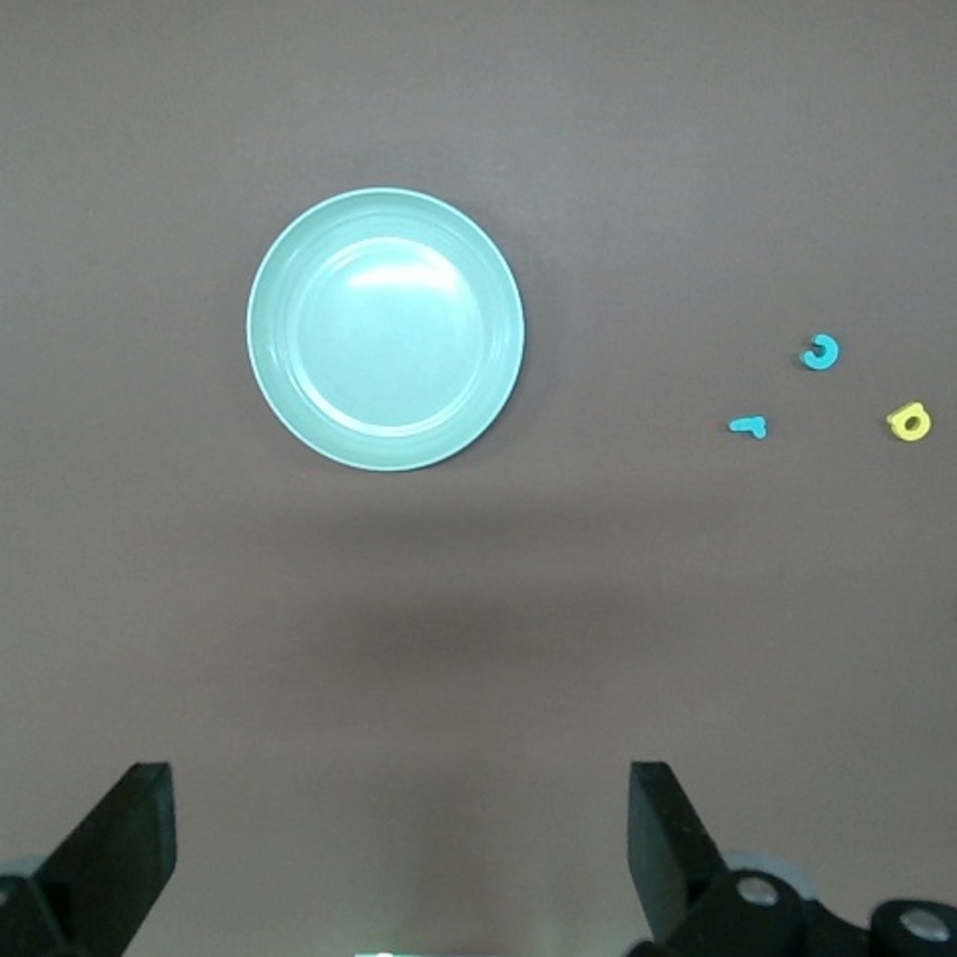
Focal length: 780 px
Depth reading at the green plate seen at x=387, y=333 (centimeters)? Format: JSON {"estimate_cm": 56.4}
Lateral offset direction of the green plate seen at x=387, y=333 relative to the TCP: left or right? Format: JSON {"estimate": "left"}
